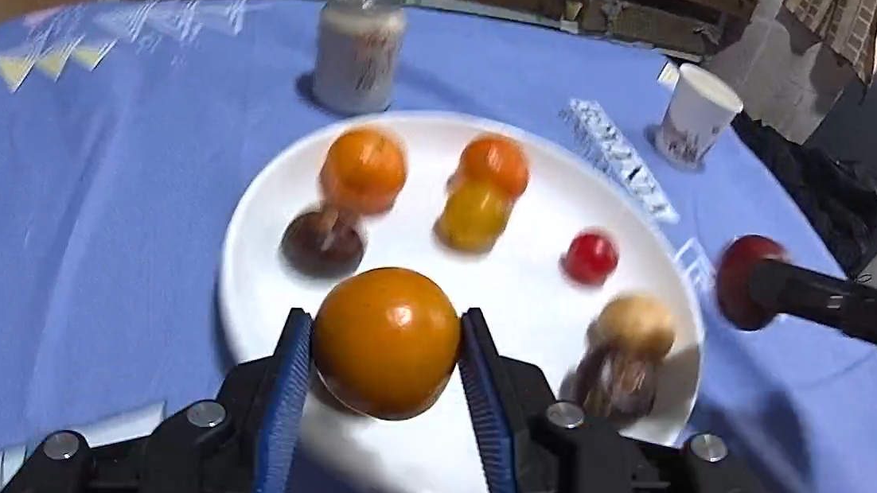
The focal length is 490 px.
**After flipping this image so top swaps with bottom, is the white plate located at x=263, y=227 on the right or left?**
left

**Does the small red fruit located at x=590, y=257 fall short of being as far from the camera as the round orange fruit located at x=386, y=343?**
no

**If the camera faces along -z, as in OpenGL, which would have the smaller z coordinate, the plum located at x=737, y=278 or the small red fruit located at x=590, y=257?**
the small red fruit

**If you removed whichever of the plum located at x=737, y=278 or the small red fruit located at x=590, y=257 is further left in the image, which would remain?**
the plum

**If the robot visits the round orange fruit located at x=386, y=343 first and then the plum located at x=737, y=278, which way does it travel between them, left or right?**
right

